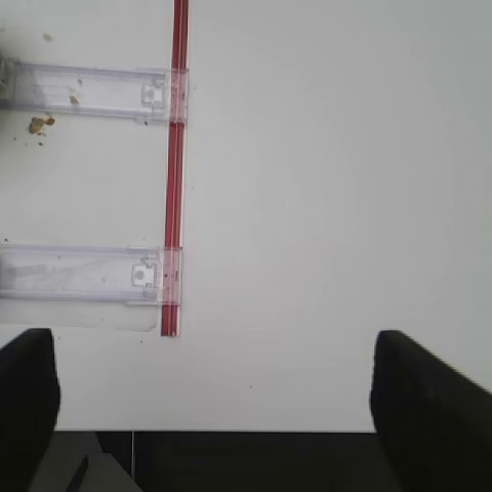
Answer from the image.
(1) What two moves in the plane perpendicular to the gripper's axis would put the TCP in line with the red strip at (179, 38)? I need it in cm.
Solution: left: 2.4, then up: 7.0
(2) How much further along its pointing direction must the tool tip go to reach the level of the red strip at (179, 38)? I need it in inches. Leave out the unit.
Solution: 11.5
